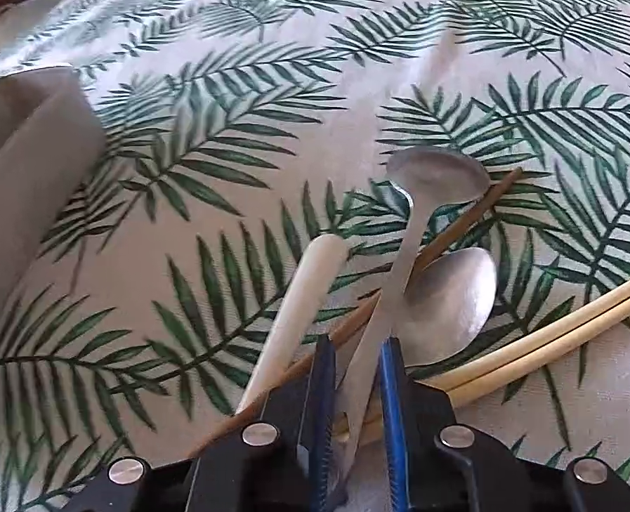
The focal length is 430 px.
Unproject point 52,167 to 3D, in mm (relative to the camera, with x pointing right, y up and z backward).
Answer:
(-141, 45, -197)

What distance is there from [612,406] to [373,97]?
7.32 inches

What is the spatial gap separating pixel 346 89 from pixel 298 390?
0.594 feet

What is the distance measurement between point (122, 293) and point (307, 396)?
0.111m

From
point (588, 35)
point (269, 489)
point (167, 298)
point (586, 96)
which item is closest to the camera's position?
point (269, 489)

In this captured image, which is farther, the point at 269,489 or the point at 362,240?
the point at 362,240

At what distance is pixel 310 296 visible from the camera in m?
0.146

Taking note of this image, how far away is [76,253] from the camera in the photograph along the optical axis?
0.191m

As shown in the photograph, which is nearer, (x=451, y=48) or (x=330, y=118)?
(x=330, y=118)

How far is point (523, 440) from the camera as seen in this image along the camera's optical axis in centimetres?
11.4

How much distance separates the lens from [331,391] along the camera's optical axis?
10.1cm

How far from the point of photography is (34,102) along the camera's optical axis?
237 millimetres

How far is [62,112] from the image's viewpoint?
0.192 meters

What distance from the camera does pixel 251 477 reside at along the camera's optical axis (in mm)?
71

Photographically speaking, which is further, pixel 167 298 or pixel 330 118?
pixel 330 118

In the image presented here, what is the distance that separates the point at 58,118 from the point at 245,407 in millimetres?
176

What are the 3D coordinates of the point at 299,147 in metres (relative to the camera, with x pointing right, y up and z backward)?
(-0.008, 0.052, -0.205)

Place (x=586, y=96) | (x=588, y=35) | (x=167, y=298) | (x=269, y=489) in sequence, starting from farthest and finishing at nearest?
1. (x=588, y=35)
2. (x=586, y=96)
3. (x=167, y=298)
4. (x=269, y=489)

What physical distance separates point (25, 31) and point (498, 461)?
2.474ft

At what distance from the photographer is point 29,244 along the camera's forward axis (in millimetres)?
192

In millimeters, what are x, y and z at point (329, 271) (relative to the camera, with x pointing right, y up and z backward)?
(5, -5, -152)

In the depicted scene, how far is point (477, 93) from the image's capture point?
0.212m

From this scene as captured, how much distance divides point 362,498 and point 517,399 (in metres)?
0.058
